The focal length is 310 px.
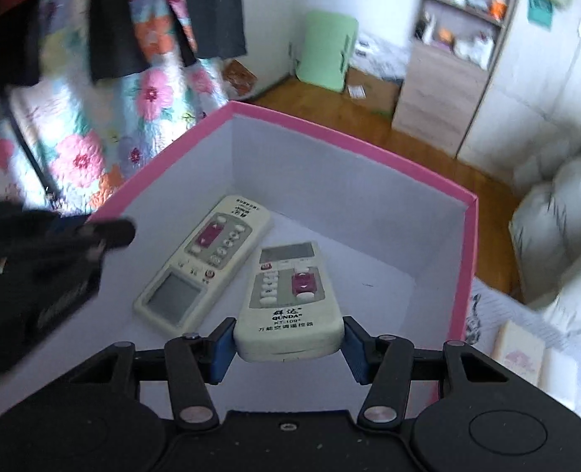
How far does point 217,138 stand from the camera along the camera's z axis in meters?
0.235

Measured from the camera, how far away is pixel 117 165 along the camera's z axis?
785 millimetres

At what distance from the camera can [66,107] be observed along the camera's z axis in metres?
0.525

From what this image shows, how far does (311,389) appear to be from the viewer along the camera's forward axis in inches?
8.00

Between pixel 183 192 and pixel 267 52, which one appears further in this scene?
pixel 267 52

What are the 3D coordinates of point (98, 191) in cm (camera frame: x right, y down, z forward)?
(-51.8, -12.7, 72.5)

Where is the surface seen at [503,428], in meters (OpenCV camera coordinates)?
(0.043, 0.038, 0.043)

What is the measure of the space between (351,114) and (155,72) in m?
1.377

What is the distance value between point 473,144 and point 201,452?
1977 millimetres

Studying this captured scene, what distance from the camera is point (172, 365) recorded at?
75 millimetres

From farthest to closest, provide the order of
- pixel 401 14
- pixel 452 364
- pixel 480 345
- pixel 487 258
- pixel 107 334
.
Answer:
pixel 401 14, pixel 487 258, pixel 480 345, pixel 107 334, pixel 452 364

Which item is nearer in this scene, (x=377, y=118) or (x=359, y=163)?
(x=359, y=163)

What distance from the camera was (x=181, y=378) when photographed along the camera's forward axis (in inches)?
2.69

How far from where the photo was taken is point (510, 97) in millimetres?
1237

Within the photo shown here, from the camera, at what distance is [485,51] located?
3.981 ft

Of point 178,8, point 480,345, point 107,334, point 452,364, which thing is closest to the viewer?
point 452,364

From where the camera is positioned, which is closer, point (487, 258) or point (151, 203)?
point (151, 203)

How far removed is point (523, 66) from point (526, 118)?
30.0 cm

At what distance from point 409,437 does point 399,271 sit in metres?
0.234

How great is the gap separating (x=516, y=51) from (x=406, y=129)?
88.6 centimetres

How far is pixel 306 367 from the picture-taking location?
0.214 meters

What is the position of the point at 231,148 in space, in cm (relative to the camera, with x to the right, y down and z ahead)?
(-5.1, -7.7, 26.1)

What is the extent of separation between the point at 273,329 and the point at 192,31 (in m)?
0.910
